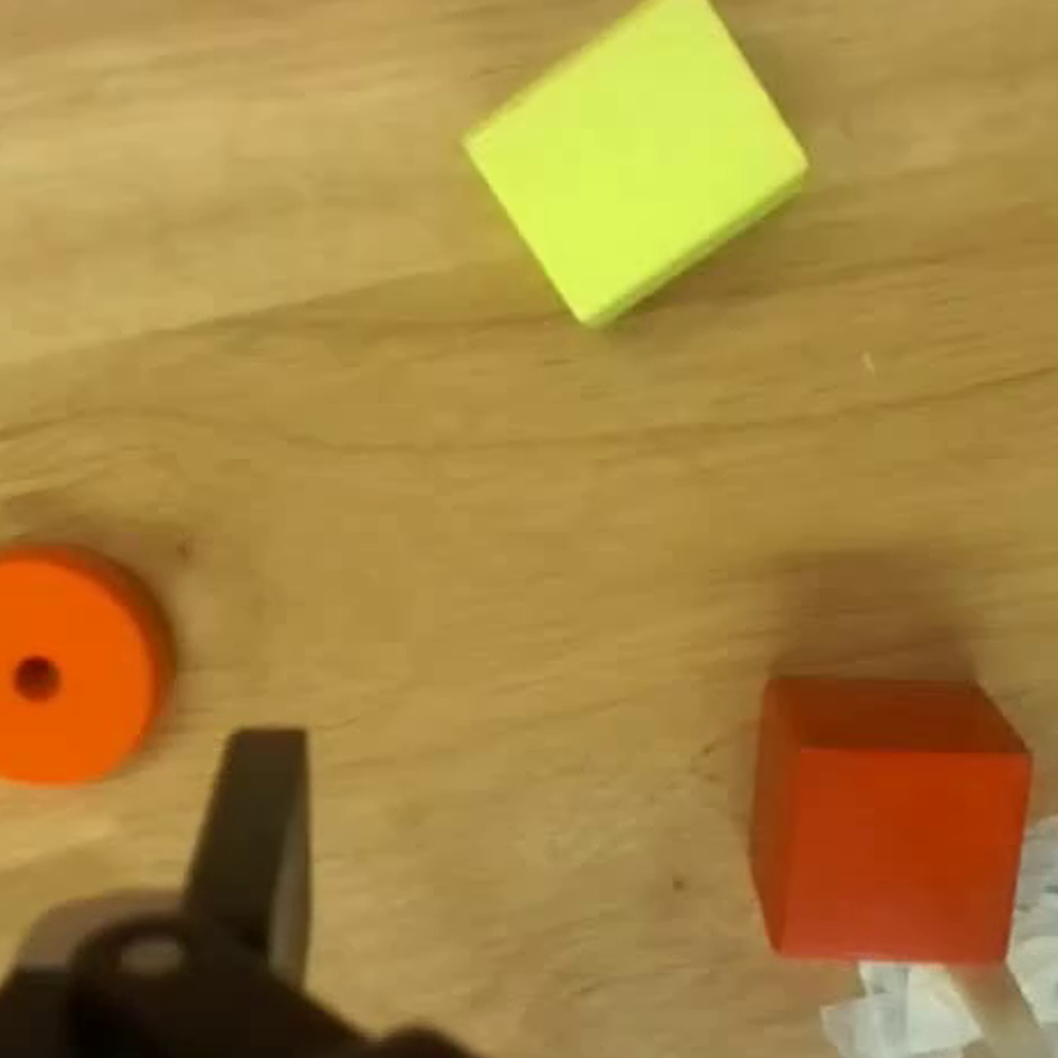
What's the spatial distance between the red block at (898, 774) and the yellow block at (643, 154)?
That's roughly 88 millimeters.

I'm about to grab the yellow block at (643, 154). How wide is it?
About 33 millimeters across.

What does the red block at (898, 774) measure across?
36 millimeters or so.

